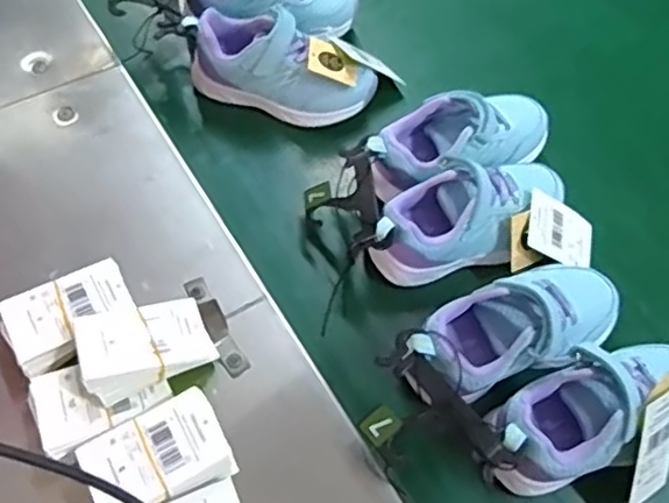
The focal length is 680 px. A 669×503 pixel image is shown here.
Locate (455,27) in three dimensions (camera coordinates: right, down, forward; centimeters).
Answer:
(12.4, -23.0, 69.7)

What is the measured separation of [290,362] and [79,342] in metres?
0.138

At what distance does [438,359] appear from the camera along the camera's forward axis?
0.452 meters

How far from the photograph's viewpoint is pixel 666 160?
0.630 m

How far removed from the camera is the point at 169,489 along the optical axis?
1.294 ft

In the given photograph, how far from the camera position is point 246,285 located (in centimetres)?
49.5

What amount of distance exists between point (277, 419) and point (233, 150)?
25.1 centimetres

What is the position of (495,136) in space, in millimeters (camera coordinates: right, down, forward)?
(130, -93, 553)

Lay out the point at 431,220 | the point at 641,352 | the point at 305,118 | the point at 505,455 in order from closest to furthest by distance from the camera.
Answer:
the point at 505,455 < the point at 641,352 < the point at 431,220 < the point at 305,118

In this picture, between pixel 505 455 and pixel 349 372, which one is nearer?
pixel 505 455

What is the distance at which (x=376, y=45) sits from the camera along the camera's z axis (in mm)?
670

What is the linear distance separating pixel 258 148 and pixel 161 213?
0.409 ft

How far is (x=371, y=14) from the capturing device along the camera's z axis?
69.1cm

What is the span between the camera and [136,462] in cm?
40.1

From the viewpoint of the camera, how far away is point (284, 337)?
480mm

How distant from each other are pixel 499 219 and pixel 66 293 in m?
0.314

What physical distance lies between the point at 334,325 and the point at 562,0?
17.68 inches

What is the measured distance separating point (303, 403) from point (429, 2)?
463 millimetres

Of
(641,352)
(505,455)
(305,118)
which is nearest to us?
(505,455)

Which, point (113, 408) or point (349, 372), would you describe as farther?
point (349, 372)

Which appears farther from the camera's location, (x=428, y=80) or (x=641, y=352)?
(x=428, y=80)

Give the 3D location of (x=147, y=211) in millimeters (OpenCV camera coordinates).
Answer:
(-144, -31, 522)

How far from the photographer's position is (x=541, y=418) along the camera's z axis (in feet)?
1.554
